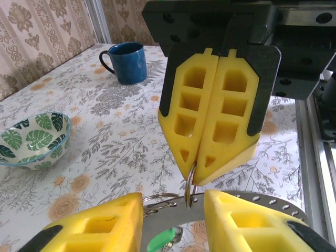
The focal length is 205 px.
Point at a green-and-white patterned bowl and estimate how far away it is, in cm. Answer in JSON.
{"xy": [31, 139], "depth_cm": 37.6}
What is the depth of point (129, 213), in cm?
7.2
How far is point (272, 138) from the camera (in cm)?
35.4
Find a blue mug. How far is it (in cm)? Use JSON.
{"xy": [127, 62], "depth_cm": 49.3}
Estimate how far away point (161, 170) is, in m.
0.326
